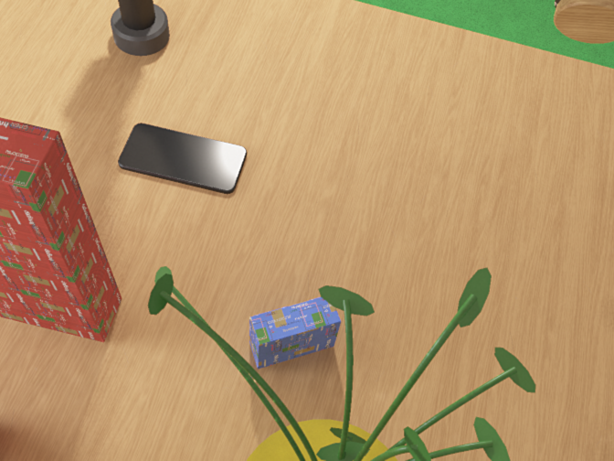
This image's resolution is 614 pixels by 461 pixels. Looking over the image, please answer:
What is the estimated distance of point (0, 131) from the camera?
0.52 m

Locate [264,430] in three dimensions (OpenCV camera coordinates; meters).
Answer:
(-0.043, 0.204, 0.718)

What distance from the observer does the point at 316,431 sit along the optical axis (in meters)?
0.59

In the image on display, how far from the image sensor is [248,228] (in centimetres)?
83.6

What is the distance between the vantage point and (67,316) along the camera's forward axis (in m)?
0.71

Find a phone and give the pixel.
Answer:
(183, 158)

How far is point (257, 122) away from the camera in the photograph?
3.008 ft

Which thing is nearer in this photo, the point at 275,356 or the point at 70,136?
the point at 275,356

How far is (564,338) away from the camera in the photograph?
792 millimetres

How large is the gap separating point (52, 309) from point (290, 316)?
236mm

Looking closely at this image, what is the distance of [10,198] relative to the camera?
1.690ft

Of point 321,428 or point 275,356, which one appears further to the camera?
point 275,356

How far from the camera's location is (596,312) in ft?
2.67

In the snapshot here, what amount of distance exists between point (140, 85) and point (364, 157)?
31.3 cm

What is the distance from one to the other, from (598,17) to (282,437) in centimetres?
49.8

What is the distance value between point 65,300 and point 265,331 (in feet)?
0.63

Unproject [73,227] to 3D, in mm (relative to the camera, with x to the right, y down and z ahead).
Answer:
(-196, -3, 593)

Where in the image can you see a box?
(293, 331)
